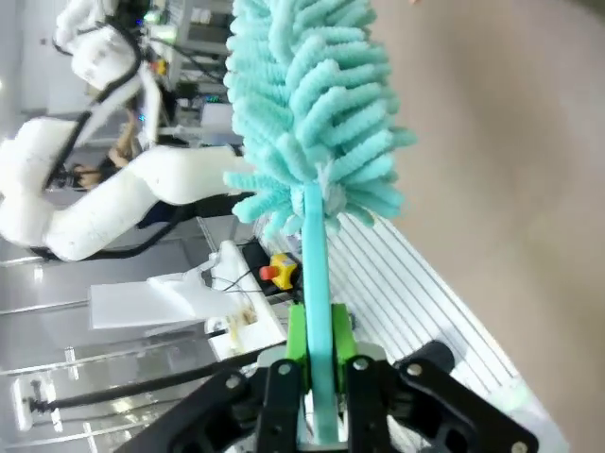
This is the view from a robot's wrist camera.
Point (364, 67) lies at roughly 5.1 inches from the camera.
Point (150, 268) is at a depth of 127.4 inches.
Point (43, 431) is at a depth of 65.2 inches.
